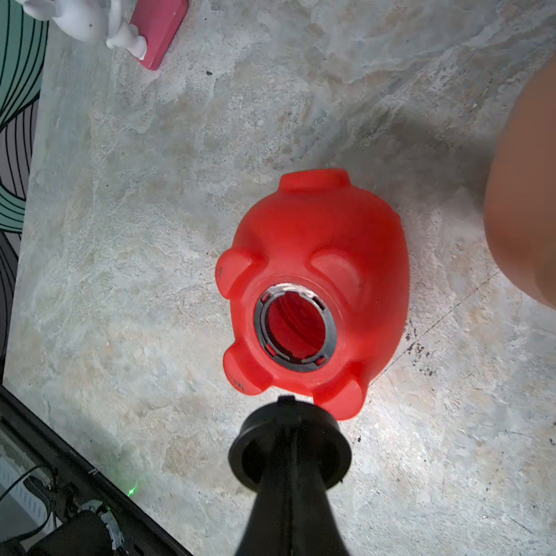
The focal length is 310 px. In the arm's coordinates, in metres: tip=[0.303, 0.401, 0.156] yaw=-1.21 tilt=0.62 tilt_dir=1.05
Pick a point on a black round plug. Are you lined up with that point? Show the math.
Black round plug: pixel (250, 453)
Where the gripper would land if lowered vertically: (335, 391)
Error right in the picture ≈ -0.007 m
Error up in the picture ≈ 0.003 m
Picture right, in the arm's axes = (cos(yaw), sin(yaw)) = (cos(-1.21), sin(-1.21)) = (0.353, -0.936)
Picture up, in the arm's axes = (-sin(yaw), cos(yaw)) = (0.936, 0.353)
Move = error right * picture right + error up * picture up = -0.007 * (0.353, -0.936) + 0.003 * (0.936, 0.353) = (0.000, 0.008) m
Goal = tip + move = (0.303, 0.401) + (0.000, 0.008) = (0.303, 0.409) m
Distance to move = sqrt(0.000^2 + 0.008^2) = 0.008 m
Lined up (within 0.02 m)? 0.008 < 0.02, so yes
